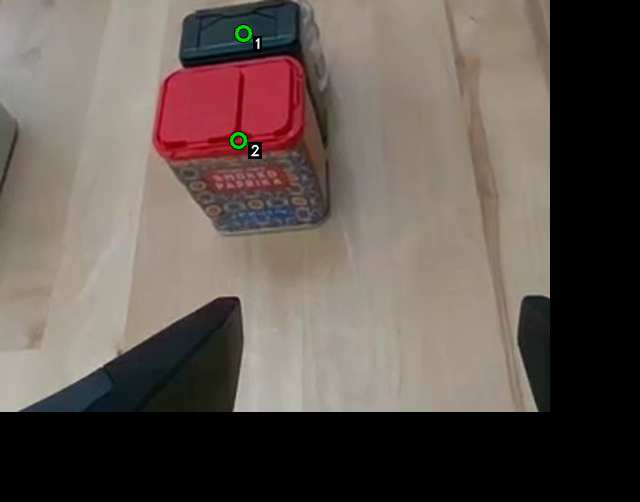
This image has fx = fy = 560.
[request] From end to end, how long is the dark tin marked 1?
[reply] 2.2 in
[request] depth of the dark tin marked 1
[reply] 10.0 in
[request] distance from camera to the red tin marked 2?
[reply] 9.1 in
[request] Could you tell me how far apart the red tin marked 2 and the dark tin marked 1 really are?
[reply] 2.2 in
